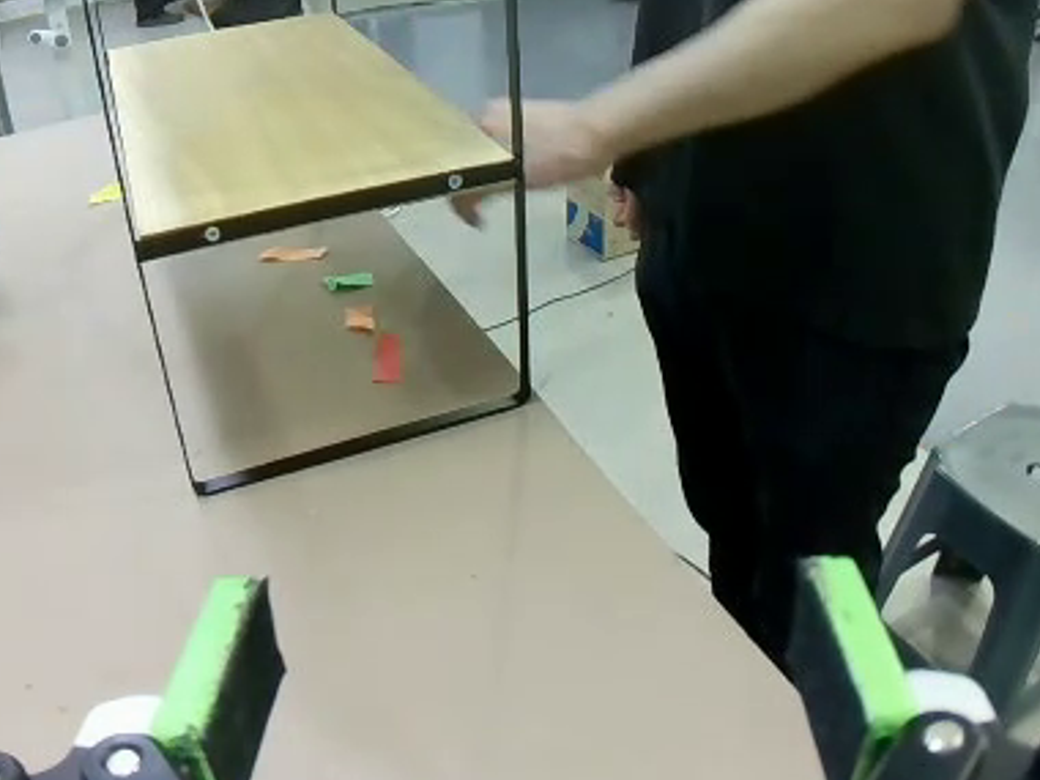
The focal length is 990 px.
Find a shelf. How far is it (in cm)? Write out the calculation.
Pixel: (277, 119)
Endpoints: (116, 158), (432, 91)
Span in the image = √((432 - 116)² + (158 - 91)²) = 323 px
True span ≈ 20.4 cm
Depth = focal length × true span / span in the image = 990 × 20.4 / 323 = 62.5 cm
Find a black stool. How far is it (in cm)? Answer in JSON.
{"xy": [1016, 485], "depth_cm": 108.1}
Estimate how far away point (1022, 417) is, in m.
1.19
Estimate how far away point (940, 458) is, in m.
1.13
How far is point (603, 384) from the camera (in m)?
2.05
